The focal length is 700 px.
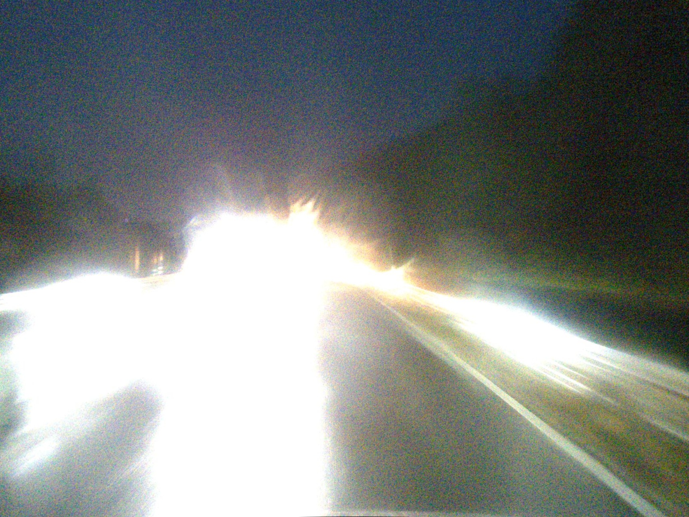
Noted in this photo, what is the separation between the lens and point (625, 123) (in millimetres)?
24402

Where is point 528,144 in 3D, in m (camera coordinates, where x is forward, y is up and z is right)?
(25.20, 3.97, 6.71)

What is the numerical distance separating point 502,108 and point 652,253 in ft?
116

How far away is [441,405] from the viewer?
7.41m

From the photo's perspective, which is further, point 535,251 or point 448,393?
point 535,251

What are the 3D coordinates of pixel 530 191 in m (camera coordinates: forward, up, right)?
(25.27, 2.35, 6.79)

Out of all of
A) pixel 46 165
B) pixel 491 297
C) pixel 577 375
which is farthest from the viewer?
pixel 491 297

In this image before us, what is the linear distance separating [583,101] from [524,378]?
65.8ft

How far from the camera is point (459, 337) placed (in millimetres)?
13115

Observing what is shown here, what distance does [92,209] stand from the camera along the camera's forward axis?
1940 cm

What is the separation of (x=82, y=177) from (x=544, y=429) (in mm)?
16629

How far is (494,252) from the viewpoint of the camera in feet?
87.8

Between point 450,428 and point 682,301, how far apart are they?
619cm

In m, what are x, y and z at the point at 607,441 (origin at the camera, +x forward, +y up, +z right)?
(5.87, -1.48, 2.23)

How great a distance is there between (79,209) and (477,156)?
3391 centimetres

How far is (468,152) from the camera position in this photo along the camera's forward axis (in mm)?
50376

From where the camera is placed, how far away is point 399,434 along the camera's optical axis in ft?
20.8

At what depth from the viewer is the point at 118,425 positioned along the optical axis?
632cm

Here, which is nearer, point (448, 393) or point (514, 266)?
point (448, 393)

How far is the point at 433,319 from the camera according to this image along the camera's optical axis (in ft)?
53.8

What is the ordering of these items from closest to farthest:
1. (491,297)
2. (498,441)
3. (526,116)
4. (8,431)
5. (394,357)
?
(8,431), (498,441), (394,357), (491,297), (526,116)

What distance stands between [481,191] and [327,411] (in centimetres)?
2089

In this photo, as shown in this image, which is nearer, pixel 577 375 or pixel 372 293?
pixel 577 375
